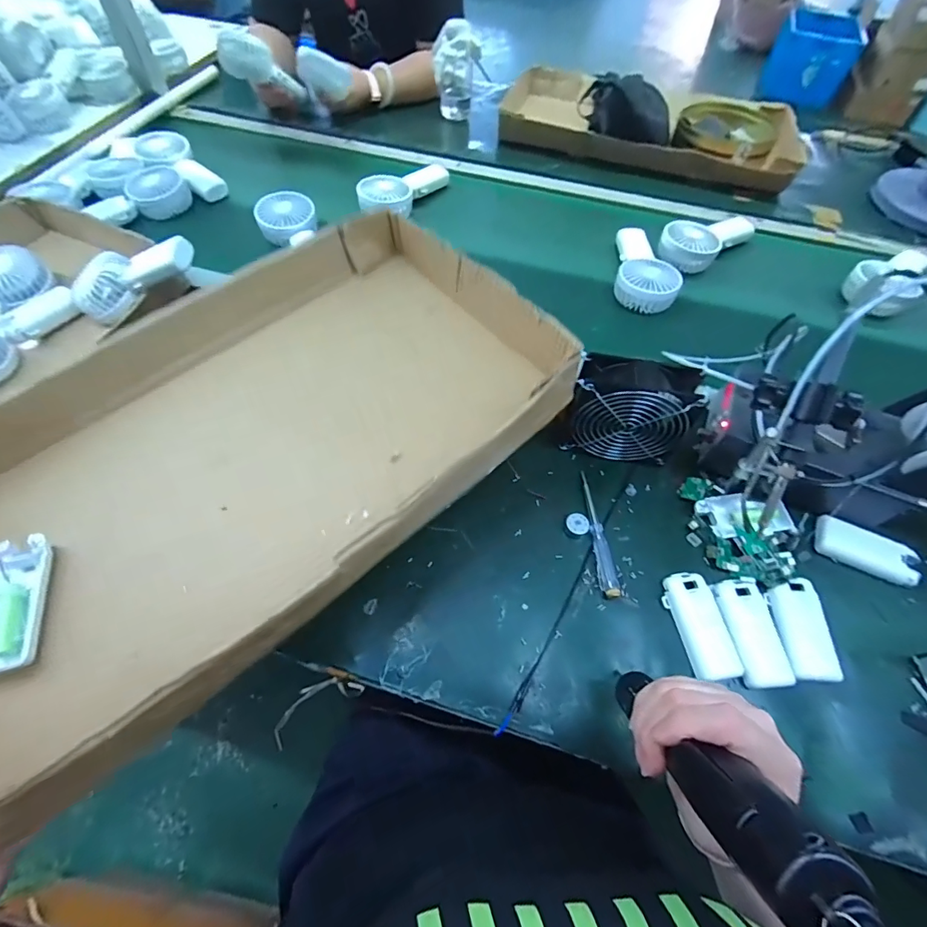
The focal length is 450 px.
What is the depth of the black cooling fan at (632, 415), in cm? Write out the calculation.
Edge pixels: (567, 407), (704, 407)
True size parallel to the image plane ≈ 14.8 cm
Size in pixels = 704 - 567 = 137 px
Distance = focal length × true size / size in pixels = 450 × 14.8 / 137 = 48.6 cm
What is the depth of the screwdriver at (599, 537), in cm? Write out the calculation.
Edge pixels: (580, 472), (615, 598)
True size parallel to the image plane ≈ 13.7 cm
Size in pixels = √((615 - 580)² + (598 - 472)²) = 131 px
Distance = focal length × true size / size in pixels = 450 × 13.7 / 131 = 47.1 cm
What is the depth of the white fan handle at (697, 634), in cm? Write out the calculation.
Edge pixels: (676, 573), (724, 680)
True size parallel to the image plane ≈ 11.1 cm
Size in pixels = √((724 - 676)² + (680 - 573)²) = 117 px
Distance = focal length × true size / size in pixels = 450 × 11.1 / 117 = 42.7 cm
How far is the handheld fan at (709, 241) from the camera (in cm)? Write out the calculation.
Edge pixels: (658, 243), (752, 237)
True size parallel to the image plane ≈ 15.0 cm
Size in pixels = √((752 - 658)² + (243 - 237)²) = 94 px
Distance = focal length × true size / size in pixels = 450 × 15.0 / 94 = 71.8 cm
